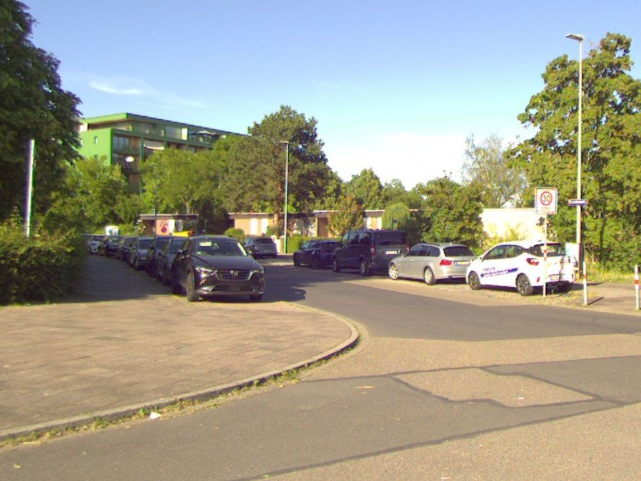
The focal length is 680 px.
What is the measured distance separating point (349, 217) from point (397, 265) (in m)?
30.8

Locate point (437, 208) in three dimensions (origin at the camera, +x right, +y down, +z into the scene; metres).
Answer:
(5.72, -1.53, 32.60)

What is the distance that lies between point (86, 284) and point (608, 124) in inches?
746

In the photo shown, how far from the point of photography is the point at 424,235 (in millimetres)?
33530

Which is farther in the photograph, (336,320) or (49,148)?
(49,148)

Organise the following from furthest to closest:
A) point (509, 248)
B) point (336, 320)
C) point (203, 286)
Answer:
point (509, 248)
point (203, 286)
point (336, 320)

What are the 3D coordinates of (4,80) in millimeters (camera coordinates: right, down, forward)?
(-6964, -3400, 15529)

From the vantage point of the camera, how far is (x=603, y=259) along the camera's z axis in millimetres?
26451

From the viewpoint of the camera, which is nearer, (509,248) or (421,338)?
(421,338)

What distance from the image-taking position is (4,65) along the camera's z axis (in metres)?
17.4

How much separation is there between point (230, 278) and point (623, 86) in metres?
17.8

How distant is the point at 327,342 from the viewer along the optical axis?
354 inches

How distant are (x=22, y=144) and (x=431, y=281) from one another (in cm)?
1295

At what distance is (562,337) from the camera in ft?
32.1

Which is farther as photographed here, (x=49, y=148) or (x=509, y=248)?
(x=509, y=248)

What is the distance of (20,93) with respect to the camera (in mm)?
16853

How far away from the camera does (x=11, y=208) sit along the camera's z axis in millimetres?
16610

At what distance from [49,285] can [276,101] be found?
50.3 meters

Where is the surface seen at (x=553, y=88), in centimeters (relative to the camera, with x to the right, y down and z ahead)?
(993, -620, 2793)

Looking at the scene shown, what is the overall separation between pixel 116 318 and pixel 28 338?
2.21m

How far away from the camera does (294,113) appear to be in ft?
199

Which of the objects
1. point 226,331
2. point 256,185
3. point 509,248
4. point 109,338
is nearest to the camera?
point 109,338

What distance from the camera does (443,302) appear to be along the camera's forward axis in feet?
50.4
